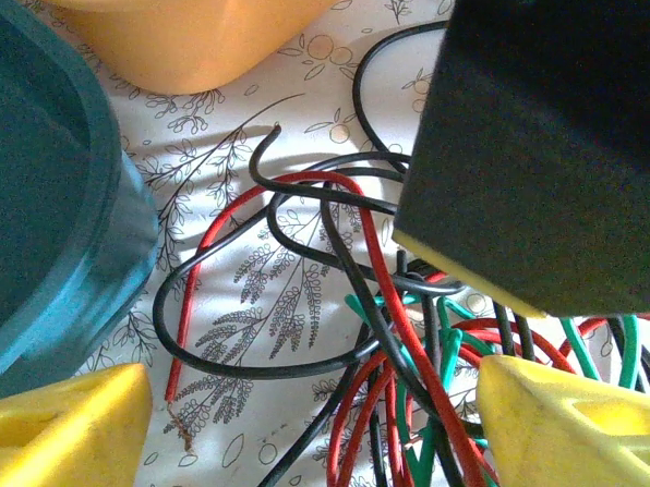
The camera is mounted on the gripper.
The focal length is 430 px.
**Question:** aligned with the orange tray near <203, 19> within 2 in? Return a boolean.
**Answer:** false

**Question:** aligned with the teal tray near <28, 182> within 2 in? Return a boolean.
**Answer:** false

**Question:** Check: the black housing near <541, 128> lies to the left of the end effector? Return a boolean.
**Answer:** false

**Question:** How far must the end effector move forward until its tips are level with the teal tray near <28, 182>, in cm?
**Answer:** 8.6 cm

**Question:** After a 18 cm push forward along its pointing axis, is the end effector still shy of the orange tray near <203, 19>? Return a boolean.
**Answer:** false

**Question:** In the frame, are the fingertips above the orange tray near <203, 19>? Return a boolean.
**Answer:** false

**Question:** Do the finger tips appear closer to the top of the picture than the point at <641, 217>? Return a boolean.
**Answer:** false

